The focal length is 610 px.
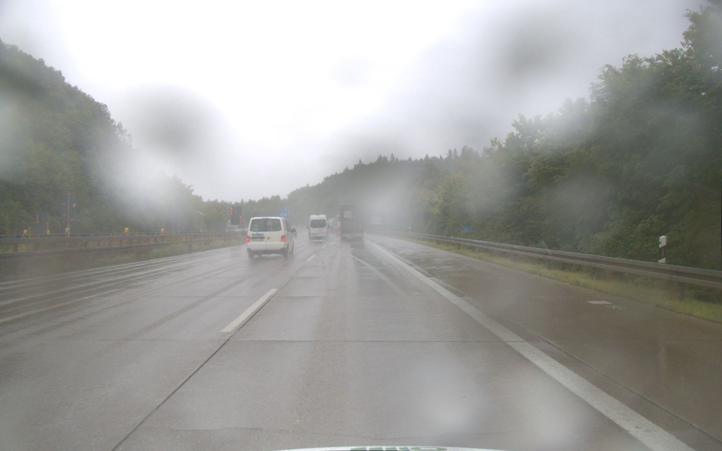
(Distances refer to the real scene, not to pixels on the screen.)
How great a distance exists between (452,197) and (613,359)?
2190 inches

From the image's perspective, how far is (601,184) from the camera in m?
26.5

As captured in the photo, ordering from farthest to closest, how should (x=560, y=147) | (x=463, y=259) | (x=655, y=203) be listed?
(x=463, y=259) → (x=560, y=147) → (x=655, y=203)

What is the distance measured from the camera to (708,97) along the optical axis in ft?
56.0

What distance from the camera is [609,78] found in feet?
78.4

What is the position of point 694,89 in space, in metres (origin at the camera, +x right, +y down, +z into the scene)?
(9.85, -3.79, 18.24)

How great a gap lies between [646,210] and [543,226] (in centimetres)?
886

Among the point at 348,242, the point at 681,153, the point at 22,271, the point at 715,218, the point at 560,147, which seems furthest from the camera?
the point at 348,242

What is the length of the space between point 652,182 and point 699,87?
469 cm

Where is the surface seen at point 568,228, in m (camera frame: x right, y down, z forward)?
(10.00, 0.33, 30.11)

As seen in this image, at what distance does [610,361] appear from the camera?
705 cm

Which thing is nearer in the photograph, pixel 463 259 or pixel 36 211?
pixel 463 259

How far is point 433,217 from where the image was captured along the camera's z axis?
227 ft

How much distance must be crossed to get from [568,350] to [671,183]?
47.2ft

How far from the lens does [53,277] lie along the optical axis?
2068cm

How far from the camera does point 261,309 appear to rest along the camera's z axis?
11556 millimetres

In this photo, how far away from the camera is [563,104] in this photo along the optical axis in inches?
1483

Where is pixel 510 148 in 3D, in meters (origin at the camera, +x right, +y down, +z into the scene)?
(9.54, -4.65, 40.47)

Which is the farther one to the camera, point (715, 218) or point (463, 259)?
point (463, 259)

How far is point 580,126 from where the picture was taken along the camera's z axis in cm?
2656

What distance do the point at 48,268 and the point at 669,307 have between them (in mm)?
20055

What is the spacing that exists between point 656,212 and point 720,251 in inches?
295

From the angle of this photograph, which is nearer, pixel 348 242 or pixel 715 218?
pixel 715 218
